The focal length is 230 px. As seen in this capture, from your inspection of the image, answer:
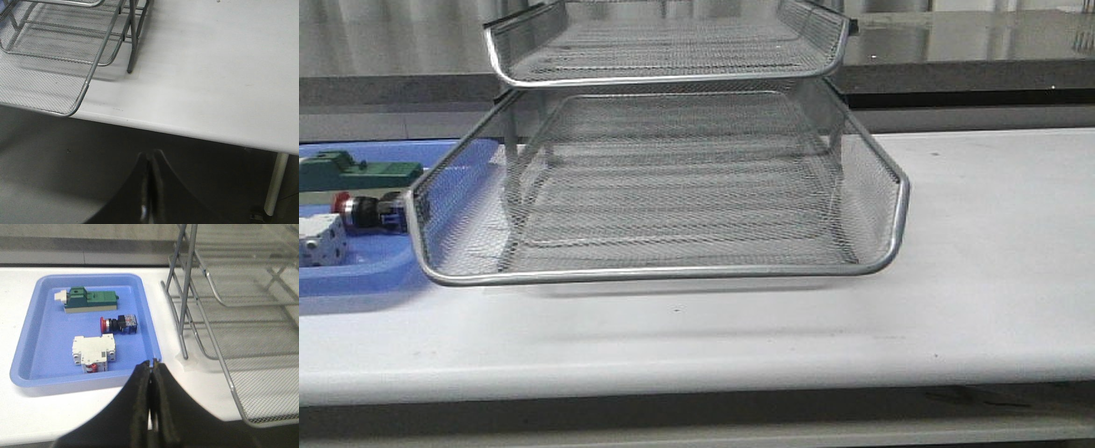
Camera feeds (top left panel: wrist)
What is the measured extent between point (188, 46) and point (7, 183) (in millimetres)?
1117

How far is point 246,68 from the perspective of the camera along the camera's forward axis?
0.491 meters

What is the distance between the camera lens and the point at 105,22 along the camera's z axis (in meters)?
0.558

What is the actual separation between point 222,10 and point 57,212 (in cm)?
105.8

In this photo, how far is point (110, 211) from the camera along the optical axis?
67 millimetres

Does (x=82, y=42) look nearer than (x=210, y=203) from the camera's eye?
Yes

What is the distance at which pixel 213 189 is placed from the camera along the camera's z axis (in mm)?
1076

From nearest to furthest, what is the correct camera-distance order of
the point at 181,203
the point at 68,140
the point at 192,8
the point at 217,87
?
the point at 181,203 → the point at 217,87 → the point at 192,8 → the point at 68,140

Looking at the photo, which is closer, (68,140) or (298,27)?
(298,27)

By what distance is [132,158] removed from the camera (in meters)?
1.175

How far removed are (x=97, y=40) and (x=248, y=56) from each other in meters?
0.339

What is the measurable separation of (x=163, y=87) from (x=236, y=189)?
821 mm

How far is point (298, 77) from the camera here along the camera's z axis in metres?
0.477

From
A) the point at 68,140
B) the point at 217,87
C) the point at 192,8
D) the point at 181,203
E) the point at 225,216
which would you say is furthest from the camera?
the point at 68,140

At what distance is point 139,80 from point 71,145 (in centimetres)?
87.8

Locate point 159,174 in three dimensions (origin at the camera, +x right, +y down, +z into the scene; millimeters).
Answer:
(4, 26, 88)

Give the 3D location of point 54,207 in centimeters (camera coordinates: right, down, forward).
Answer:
(-43.3, 46.8, 107.3)

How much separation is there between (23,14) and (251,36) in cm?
52.6

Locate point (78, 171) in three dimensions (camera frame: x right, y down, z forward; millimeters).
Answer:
(-346, 326, 1154)

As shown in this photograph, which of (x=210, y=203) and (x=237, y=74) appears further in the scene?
(x=210, y=203)

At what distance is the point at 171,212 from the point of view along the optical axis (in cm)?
6.4

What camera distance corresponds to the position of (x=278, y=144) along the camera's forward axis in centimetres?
40.2

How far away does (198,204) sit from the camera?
6.8cm
